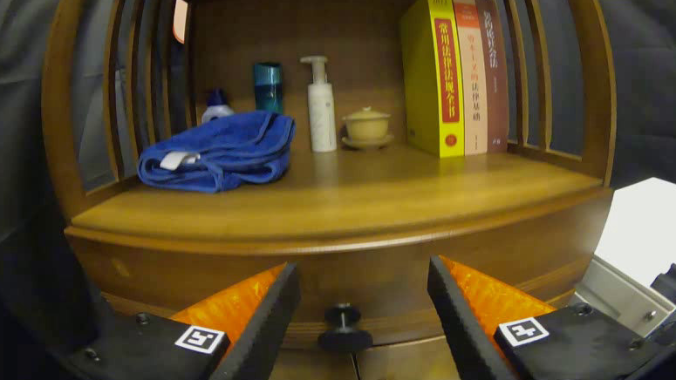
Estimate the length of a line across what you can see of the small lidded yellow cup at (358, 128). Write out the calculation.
Real size ~ 7.9 cm
Edges: (342, 128), (388, 128)
Size in the image = 388 - 342 = 46 px
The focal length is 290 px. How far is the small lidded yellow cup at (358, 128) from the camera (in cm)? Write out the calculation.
Depth = focal length * real size / size in the image = 290 * 7.9 / 46 = 49.8 cm
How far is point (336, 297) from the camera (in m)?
0.183
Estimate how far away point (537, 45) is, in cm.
30.8
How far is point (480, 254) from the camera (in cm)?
19.2
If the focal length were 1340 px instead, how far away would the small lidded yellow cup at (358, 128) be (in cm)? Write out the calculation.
Depth = focal length * real size / size in the image = 1340 * 7.9 / 46 = 230.1 cm
